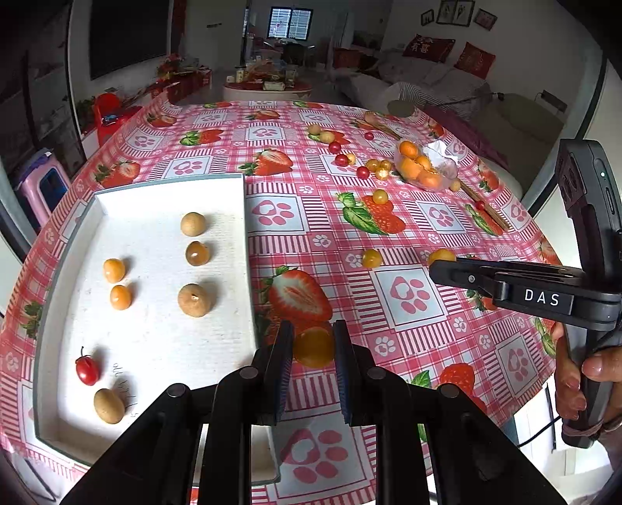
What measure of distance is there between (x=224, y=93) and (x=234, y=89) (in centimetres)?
18.1

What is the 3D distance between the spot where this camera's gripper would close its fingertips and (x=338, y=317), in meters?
0.078

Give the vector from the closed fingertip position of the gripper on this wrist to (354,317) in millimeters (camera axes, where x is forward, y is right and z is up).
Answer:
(77, 37, -11)

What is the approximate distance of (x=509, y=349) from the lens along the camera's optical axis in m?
0.204

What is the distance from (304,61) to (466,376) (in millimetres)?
5569

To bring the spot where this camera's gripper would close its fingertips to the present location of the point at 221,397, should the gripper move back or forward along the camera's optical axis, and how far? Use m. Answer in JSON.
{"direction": "back", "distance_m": 0.067}

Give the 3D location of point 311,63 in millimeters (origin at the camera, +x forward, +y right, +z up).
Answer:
(3659, -30, 4170)

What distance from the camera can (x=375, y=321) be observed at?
0.208 metres

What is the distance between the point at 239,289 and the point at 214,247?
0.056 metres

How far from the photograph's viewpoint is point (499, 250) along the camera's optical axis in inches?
12.46

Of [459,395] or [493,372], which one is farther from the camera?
[493,372]

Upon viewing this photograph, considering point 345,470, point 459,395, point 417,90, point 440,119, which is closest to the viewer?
point 459,395

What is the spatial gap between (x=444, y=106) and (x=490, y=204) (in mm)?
1263

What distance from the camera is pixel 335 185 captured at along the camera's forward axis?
0.326 metres

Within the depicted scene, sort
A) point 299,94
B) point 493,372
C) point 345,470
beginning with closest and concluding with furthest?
point 345,470 → point 493,372 → point 299,94

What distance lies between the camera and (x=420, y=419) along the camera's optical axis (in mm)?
61

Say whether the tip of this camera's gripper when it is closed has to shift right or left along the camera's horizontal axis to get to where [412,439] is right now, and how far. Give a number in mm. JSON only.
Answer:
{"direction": "right", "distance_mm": 27}

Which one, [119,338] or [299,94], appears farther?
[299,94]

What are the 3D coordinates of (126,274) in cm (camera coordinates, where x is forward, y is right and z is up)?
(18.3, -18.3, -0.9)

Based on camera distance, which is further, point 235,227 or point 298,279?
point 235,227

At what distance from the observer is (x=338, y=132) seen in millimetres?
468

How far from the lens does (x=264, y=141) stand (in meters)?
0.381

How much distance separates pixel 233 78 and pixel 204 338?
215.4 cm

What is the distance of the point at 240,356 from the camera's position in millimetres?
167

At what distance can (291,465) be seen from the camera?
12.4 cm

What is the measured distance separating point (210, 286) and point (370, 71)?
3773 mm

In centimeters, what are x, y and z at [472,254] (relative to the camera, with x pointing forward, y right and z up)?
(29.1, 22.8, 1.7)
